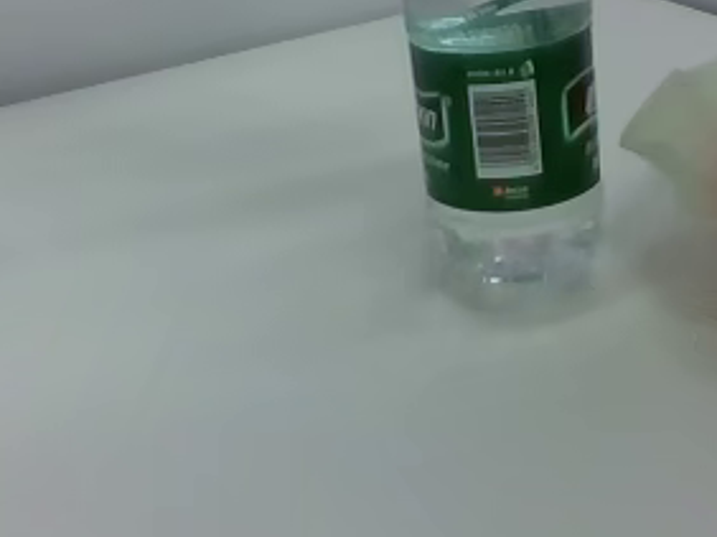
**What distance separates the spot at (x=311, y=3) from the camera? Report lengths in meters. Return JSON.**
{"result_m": 0.914}

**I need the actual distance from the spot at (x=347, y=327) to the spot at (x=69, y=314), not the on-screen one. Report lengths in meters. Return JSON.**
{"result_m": 0.113}

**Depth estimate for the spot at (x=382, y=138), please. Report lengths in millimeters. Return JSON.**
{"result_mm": 721}

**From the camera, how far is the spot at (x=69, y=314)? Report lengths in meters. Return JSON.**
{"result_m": 0.579}

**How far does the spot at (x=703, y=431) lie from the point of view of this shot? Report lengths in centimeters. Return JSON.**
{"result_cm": 44.1}

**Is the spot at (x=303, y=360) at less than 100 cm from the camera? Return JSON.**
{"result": true}

